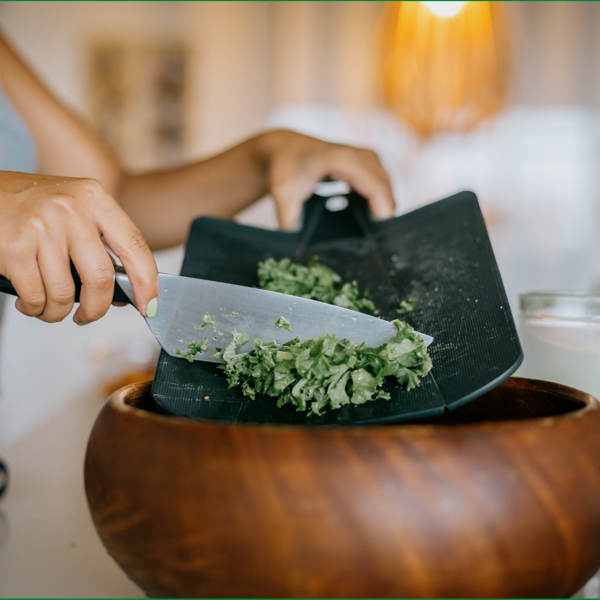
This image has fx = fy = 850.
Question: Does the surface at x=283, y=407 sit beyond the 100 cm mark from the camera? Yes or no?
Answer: no

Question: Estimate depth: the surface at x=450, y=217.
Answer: That's 62.9 cm.

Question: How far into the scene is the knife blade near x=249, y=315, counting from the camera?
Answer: Estimated at 52.4 cm.

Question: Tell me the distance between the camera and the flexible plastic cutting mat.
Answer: Looks like 61.5 cm.

